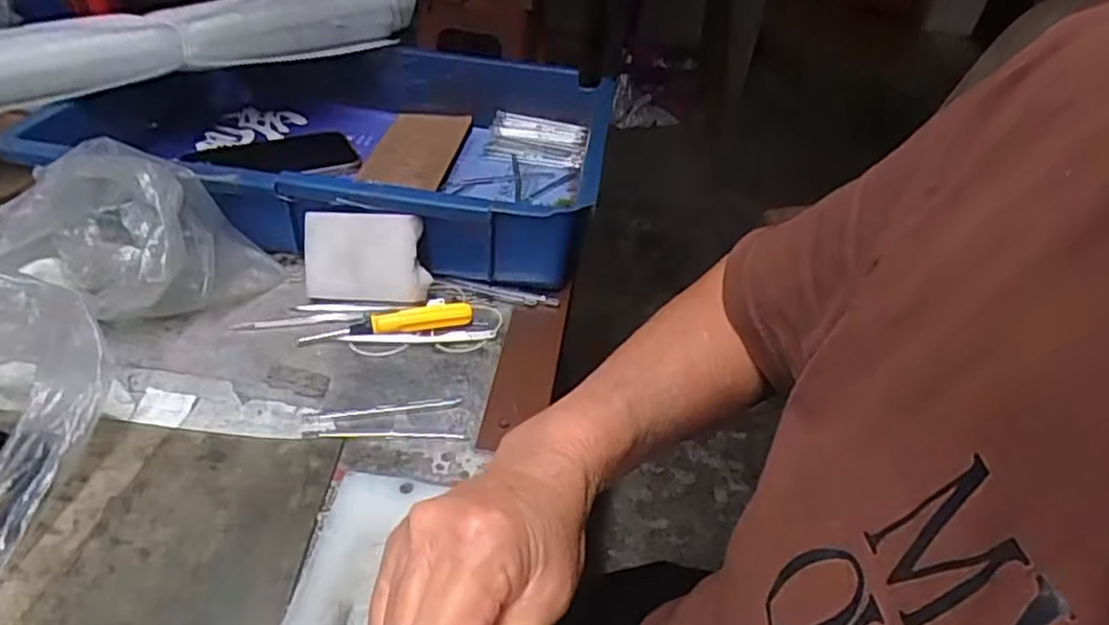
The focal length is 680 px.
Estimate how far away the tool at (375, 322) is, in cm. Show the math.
Opposite edges: (299, 339), (473, 316)
Real size across the line of sight: about 12.1 cm
Apparent size = sqrt((473 - 299)^2 + (339 - 316)^2) = 176 px
Depth = focal length * real size / apparent size = 680 * 12.1 / 176 = 46.8 cm
